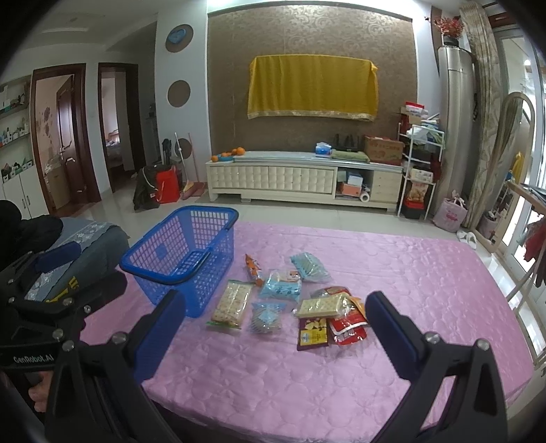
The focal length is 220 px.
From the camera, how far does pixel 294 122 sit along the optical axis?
5.790 ft

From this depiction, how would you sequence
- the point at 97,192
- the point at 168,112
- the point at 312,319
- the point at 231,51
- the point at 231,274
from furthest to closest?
the point at 97,192, the point at 168,112, the point at 231,51, the point at 231,274, the point at 312,319

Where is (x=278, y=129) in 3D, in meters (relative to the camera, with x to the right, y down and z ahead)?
(0.047, -0.838, 1.824)

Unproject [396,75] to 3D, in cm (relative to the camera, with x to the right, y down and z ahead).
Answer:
(108.2, -131.4, 133.6)

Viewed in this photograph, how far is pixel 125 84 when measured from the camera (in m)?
2.297

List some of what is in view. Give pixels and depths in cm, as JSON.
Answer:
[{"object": "red foil pouch", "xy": [348, 330], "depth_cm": 29.3}, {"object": "cream cracker bar", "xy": [323, 306], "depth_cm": 34.1}, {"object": "dark maroon pouch", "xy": [313, 335], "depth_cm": 30.9}]

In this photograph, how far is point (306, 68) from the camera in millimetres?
1447

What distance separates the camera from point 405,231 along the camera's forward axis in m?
1.384

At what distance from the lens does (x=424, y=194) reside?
4.739ft

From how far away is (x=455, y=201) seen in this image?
1.279 metres

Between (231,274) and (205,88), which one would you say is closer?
(231,274)

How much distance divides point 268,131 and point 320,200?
793 millimetres

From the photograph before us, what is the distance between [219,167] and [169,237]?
53.88 inches

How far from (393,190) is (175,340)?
1.767 metres

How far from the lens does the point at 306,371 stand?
26.1 cm

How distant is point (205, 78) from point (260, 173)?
111.4 cm

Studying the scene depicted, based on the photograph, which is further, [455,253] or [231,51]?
[231,51]

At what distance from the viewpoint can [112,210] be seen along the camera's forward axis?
1.846 meters
